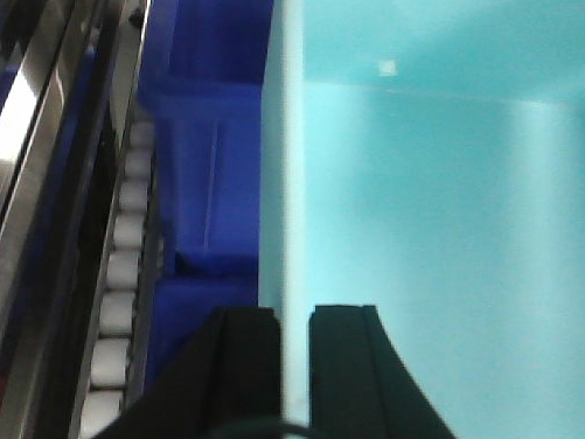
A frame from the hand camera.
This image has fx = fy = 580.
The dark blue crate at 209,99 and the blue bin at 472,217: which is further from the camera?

dark blue crate

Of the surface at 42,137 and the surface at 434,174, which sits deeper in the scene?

surface at 42,137

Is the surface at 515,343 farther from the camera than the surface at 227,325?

Yes

